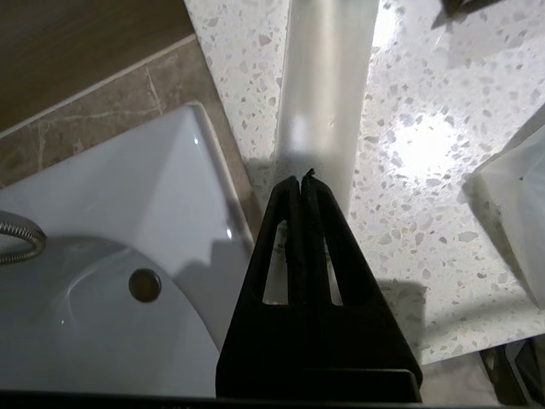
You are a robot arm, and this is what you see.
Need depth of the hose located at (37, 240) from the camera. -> 19.0 inches
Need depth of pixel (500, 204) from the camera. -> 5.4 inches
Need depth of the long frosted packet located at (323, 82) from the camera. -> 5.6 inches
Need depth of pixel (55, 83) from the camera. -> 17.3 inches
